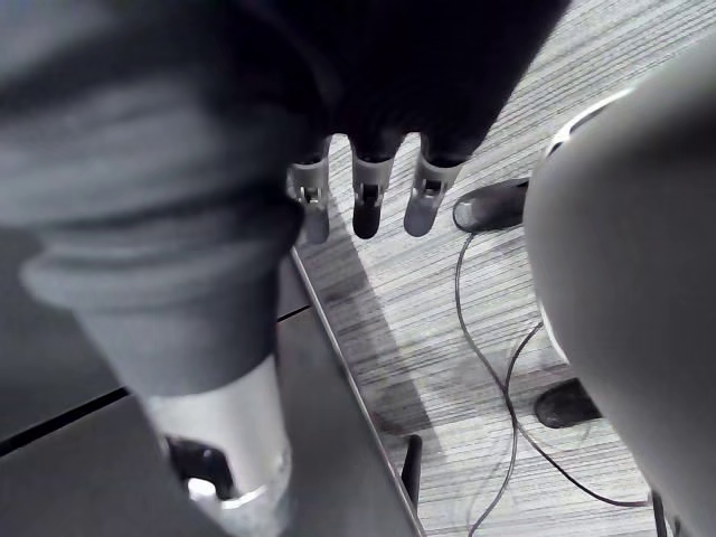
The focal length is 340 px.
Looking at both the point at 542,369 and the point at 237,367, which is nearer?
the point at 237,367

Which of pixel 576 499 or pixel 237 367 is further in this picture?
pixel 576 499

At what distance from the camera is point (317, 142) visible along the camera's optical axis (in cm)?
6.7

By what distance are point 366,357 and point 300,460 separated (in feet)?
1.259

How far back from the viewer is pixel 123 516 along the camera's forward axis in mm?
173

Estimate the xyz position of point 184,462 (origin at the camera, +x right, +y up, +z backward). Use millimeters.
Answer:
(-31, -36, -65)

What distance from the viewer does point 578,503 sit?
575 mm

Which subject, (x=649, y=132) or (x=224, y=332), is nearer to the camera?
(x=224, y=332)

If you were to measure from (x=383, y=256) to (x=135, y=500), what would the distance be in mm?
505

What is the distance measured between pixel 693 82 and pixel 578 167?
0.055m

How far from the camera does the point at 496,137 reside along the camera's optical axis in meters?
0.517

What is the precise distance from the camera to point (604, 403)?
0.482 feet

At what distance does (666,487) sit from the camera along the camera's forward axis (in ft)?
0.392

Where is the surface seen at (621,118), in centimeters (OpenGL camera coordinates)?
(12.3, 7.1, -14.9)

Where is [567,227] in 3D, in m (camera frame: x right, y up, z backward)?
(0.102, 0.023, -0.155)

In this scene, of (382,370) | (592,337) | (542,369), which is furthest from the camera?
(382,370)

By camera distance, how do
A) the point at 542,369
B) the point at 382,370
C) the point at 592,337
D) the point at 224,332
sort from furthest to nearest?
the point at 382,370 → the point at 542,369 → the point at 592,337 → the point at 224,332

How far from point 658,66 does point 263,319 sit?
0.628m

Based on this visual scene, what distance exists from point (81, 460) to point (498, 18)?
0.236m

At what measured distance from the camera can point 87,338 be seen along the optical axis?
19.3 cm

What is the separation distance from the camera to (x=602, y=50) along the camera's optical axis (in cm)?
44.9

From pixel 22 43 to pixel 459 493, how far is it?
2.657 ft

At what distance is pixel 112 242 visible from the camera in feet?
0.145
